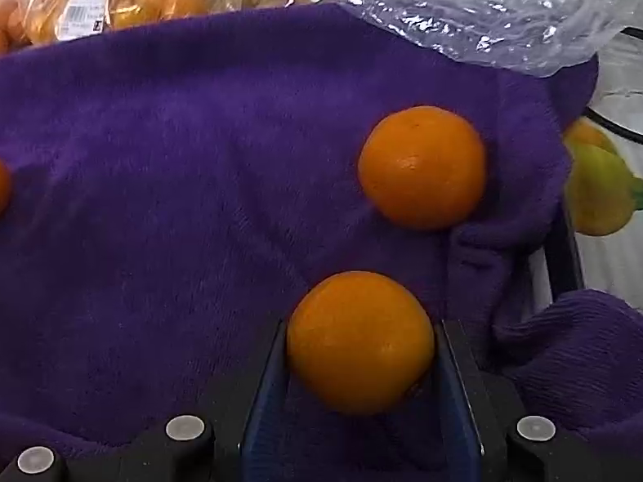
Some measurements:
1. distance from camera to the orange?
I'd estimate 4.1 inches.
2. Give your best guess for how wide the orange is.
Somewhere near 1.3 inches.
